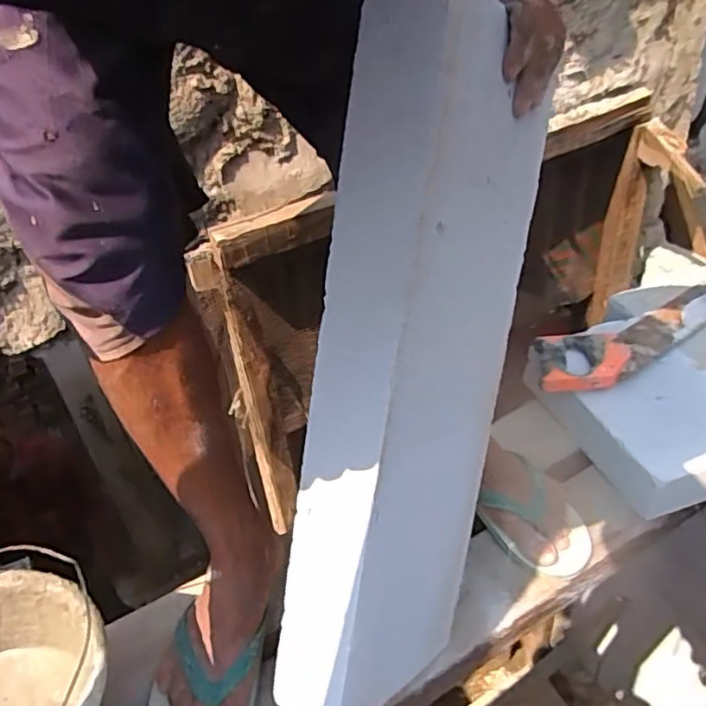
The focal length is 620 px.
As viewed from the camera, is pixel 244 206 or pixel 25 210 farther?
pixel 244 206

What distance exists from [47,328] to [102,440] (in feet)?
5.019

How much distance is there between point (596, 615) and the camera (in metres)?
2.176

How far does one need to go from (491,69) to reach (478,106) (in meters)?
0.031

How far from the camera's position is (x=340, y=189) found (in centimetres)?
46.7

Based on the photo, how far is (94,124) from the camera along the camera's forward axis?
453 mm

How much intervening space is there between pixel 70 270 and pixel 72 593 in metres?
0.291

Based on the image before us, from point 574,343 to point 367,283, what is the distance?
1.878ft

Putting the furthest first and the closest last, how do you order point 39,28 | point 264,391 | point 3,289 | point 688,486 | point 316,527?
1. point 264,391
2. point 3,289
3. point 688,486
4. point 316,527
5. point 39,28

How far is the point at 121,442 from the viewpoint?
2248 millimetres

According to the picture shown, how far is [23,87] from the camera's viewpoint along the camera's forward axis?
17.13 inches

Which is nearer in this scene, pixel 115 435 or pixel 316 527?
pixel 316 527

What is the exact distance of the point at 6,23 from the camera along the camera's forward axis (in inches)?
16.57

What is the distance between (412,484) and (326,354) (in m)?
0.131

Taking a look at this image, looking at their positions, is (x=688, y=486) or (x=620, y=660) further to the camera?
(x=620, y=660)

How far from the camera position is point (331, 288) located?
47.9 cm

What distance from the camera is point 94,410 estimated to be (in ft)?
7.567

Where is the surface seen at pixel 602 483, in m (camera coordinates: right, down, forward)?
(0.341, 0.178, 0.852)

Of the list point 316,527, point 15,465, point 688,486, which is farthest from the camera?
point 15,465

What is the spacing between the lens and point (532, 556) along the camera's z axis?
72.5 cm

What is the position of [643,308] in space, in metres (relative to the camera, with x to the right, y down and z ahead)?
(0.474, -0.073, 1.022)

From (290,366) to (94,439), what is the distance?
4.997 ft

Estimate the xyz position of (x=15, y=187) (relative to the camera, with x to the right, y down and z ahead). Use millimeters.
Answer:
(-255, -125, 464)
